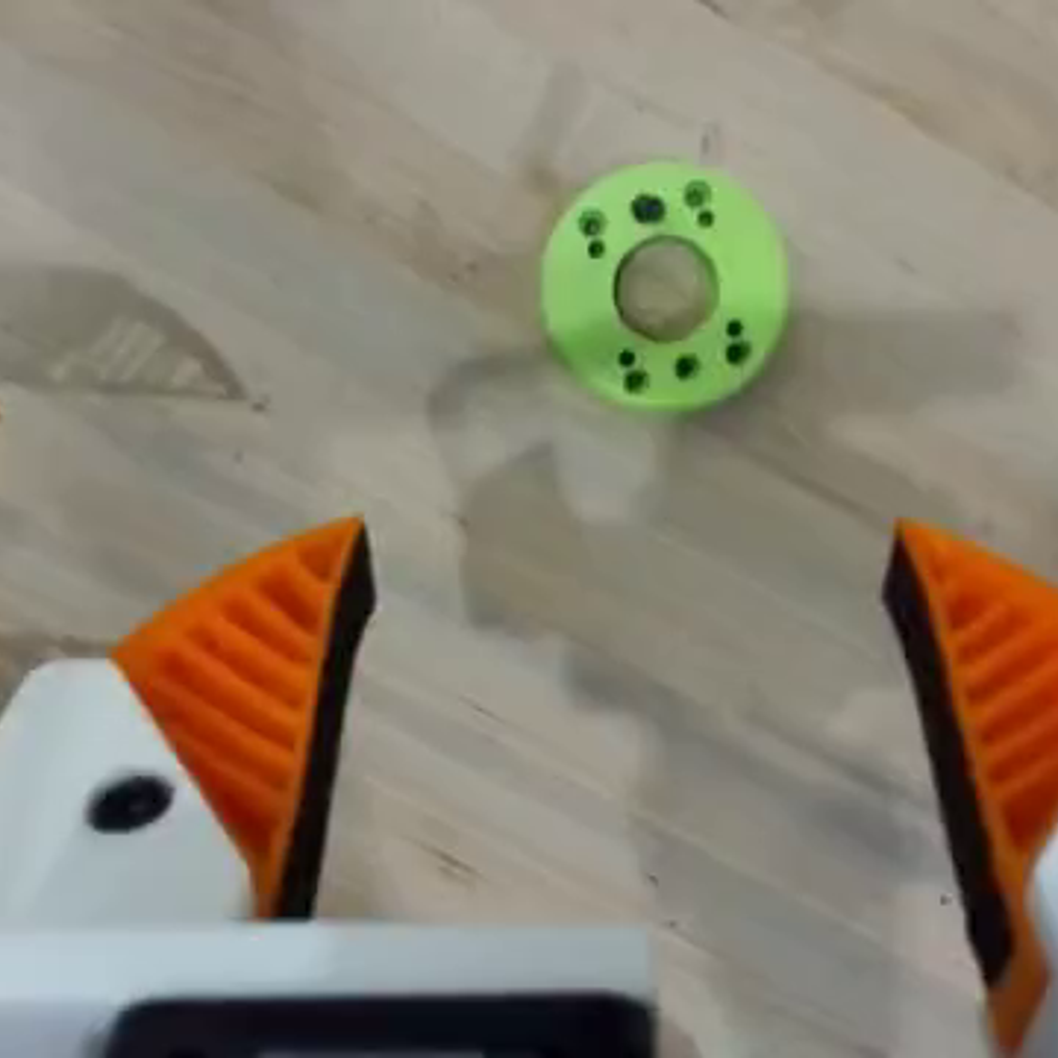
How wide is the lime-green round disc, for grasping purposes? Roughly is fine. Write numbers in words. nine centimetres
